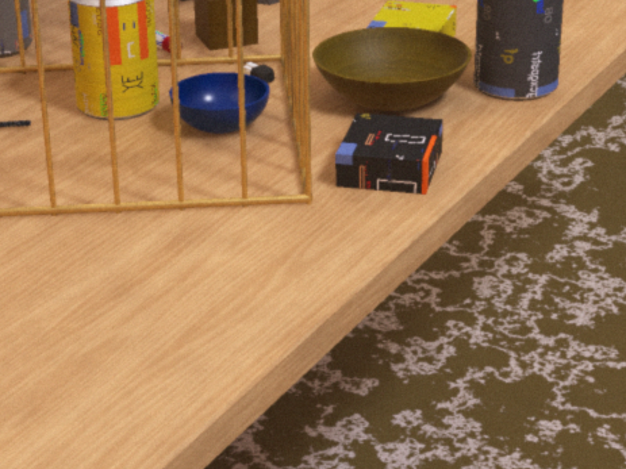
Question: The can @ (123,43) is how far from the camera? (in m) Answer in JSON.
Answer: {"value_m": 1.32}

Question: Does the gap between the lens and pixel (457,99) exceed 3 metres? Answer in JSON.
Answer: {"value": false}

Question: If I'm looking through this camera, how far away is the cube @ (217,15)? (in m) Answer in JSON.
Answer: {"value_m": 1.49}

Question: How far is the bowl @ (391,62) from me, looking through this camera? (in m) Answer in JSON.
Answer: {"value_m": 1.43}

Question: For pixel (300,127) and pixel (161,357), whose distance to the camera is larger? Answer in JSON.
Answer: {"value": "pixel (300,127)"}

